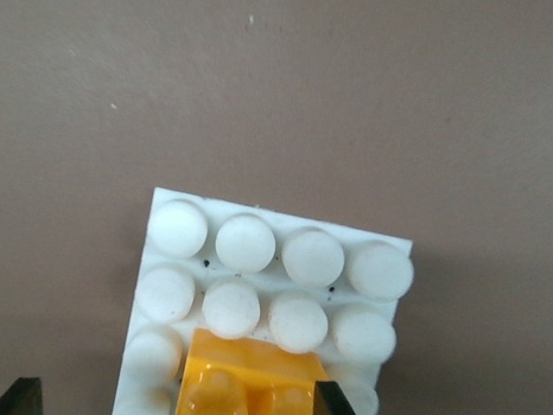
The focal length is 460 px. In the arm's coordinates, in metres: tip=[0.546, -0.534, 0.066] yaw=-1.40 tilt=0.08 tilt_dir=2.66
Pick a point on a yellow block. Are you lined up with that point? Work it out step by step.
Yellow block: at (250, 395)
Where the gripper would land: (190, 339)
Error right in the image: about 0.026 m
Error up in the image: about -0.019 m
Image right, in the arm's axes = (cos(yaw), sin(yaw)) = (cos(-1.40), sin(-1.40)) = (0.170, -0.985)
Image up, in the arm's axes = (-sin(yaw), cos(yaw)) = (0.985, 0.170)
Move = error right * image right + error up * image up = 0.026 * (0.170, -0.985) + (-0.019) * (0.985, 0.170) = (-0.014, -0.029) m
New position = tip + move = (0.546, -0.534) + (-0.014, -0.029) = (0.532, -0.563) m
Distance to move = sqrt((-0.014)^2 + (-0.029)^2) = 0.032 m
Lined up (within 0.02 m)? 0.032 >= 0.02, so no
